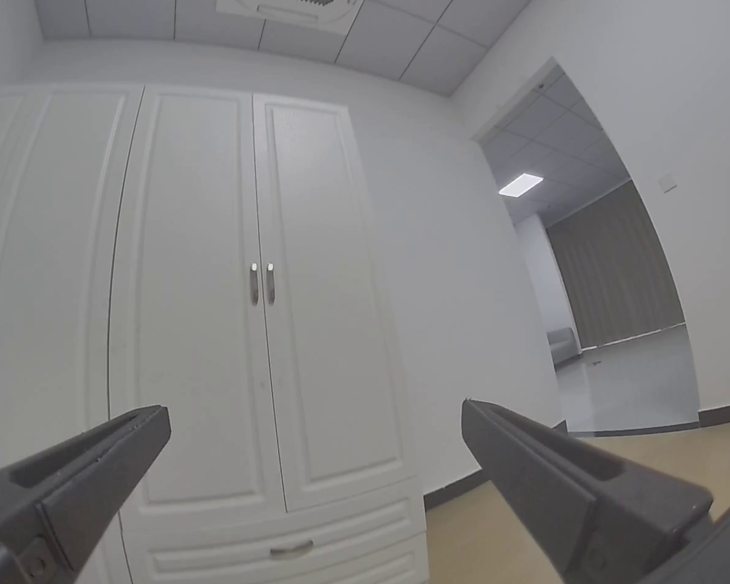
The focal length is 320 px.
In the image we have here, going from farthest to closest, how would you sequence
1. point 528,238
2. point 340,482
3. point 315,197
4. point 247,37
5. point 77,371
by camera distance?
1. point 528,238
2. point 247,37
3. point 315,197
4. point 340,482
5. point 77,371

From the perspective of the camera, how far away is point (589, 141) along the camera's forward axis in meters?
3.73

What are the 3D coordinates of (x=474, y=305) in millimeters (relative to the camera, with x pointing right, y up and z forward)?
(658, -87, 1901)

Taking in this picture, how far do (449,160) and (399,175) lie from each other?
22.80 inches

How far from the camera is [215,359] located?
0.71 meters

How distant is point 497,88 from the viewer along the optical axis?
2.27 m

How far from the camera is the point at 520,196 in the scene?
4.97m

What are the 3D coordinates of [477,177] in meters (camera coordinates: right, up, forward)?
(0.909, 0.871, 2.371)

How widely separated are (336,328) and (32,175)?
3.289ft

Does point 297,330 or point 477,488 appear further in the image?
point 477,488

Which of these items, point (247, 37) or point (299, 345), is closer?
point (299, 345)

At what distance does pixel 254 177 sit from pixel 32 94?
0.88 meters

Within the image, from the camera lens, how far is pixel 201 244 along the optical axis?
766mm

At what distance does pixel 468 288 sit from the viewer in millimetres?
1918

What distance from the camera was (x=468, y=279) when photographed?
1941 mm

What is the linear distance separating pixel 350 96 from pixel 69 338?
2.20 metres

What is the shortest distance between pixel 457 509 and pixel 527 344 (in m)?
1.13

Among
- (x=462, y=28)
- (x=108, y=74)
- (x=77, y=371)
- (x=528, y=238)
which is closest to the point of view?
(x=77, y=371)

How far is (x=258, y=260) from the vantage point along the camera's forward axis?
32.74 inches

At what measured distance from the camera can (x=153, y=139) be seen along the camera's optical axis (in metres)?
0.76

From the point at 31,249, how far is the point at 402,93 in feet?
8.65

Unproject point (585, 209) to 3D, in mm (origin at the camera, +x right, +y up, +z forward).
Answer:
(4812, 1603, 6136)

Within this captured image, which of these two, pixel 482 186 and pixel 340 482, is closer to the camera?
pixel 340 482
